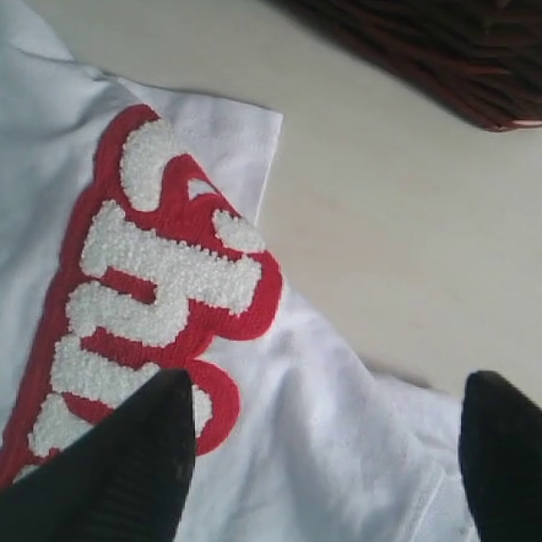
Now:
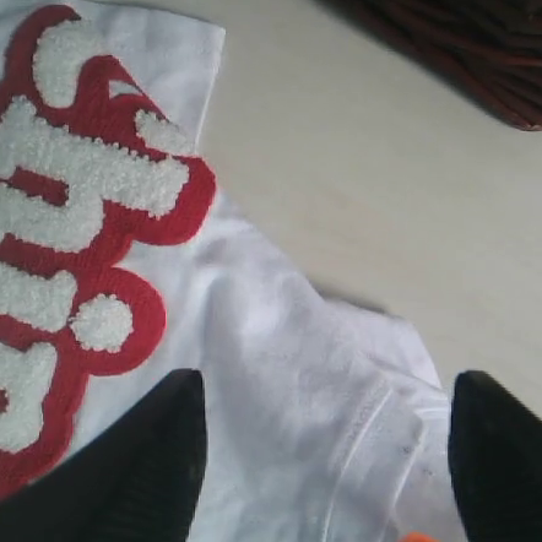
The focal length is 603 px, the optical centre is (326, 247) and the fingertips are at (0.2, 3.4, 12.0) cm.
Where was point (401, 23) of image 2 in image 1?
[377, 42]
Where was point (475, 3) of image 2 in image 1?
[438, 21]
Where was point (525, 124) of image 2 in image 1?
[493, 126]
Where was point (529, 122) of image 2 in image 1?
[496, 123]
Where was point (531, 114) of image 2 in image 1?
[498, 117]
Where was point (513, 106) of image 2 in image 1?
[481, 110]
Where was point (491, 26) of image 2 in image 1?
[455, 41]
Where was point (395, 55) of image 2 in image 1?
[375, 70]
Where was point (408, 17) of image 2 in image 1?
[383, 36]
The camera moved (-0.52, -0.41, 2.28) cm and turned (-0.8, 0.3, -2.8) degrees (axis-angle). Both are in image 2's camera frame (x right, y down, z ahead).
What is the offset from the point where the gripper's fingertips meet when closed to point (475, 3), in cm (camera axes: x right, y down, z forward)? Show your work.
Same point in image 1: (438, 21)
Lens distortion: small
With the camera's turn undone = (438, 21) rotated by (0.8, -0.3, 2.8) degrees = (446, 17)
Shift in x = 446 − 475 = -29 px
Pixels from centre = 446 − 326 = 120 px
Depth = (focal length × move right − pixels from centre × move ahead) ÷ shift = (603 × (-0.52) − 120 × 2.28) ÷ (-29) = (-313.56 − 273.6) ÷ (-29) = -587.16 ÷ (-29) = 20.2 cm
Right of the camera = (x − centre x) × depth ÷ focal length = (475 − 326) × 20.2 ÷ 603 = 5.0 cm
Down from the camera = (y − centre y) × depth ÷ focal length = (3 − 247) × 20.2 ÷ 603 = -8.2 cm
From the fingertips = (right, down, depth) − fingertips = (5.0, -8.2, 20.2) − (0.2, 3.4, 12.0) = (4.8, -11.6, 8.2) cm
Between the fingers? no
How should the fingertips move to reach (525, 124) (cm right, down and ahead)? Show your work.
Same point in image 1: (493, 126)
Lens distortion: small
With the camera's turn undone = (493, 126) rotated by (0.8, -0.3, 2.8) degrees = (496, 126)
Shift in x = 496 − 525 = -29 px
Pixels from centre = 496 − 326 = 170 px
Depth = (focal length × move right − pixels from centre × move ahead) ÷ shift = (603 × (-0.52) − 170 × 2.28) ÷ (-29) = (-313.56 − 387.6) ÷ (-29) = -701.16 ÷ (-29) = 24.2 cm
Right of the camera = (x − centre x) × depth ÷ focal length = (525 − 326) × 24.2 ÷ 603 = 8.0 cm
Down from the camera = (y − centre y) × depth ÷ focal length = (124 − 247) × 24.2 ÷ 603 = -4.9 cm
From the fingertips = (right, down, depth) − fingertips = (8.0, -4.9, 24.2) − (0.2, 3.4, 12.0) = (7.8, -8.3, 12.2) cm
Between the fingers? no
